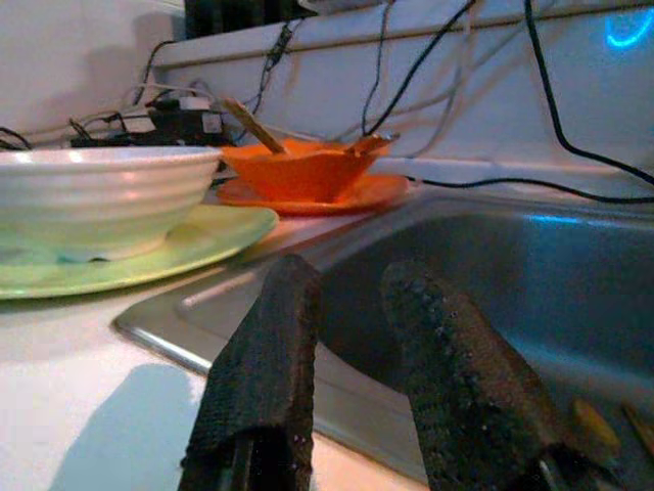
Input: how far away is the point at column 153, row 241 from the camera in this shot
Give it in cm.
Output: 27.2 centimetres.
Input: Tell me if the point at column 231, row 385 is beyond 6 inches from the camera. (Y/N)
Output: N.
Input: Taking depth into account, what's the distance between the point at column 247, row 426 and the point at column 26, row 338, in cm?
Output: 18.5 centimetres.
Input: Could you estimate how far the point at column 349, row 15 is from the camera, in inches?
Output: 21.3 inches.
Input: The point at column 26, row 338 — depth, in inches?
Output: 7.4 inches.
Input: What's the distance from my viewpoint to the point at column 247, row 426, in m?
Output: 0.057 metres.
